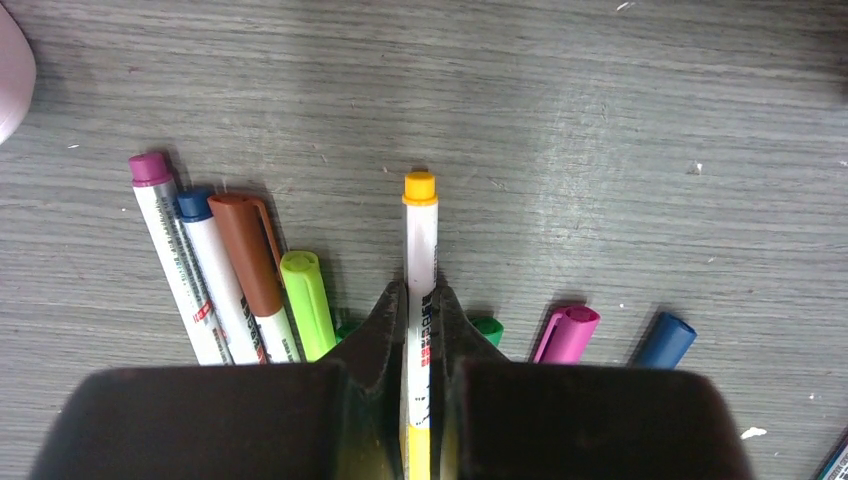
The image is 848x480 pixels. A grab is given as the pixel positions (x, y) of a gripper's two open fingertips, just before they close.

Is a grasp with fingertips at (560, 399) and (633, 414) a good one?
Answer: No

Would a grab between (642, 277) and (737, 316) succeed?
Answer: No

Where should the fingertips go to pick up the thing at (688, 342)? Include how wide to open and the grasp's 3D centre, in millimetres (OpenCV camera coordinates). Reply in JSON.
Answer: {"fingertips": [[624, 323], [703, 343]], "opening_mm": 33, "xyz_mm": [87, 33, 156]}

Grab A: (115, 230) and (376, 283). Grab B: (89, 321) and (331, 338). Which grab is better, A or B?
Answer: A

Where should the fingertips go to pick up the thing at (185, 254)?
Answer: [[141, 263], [357, 254]]

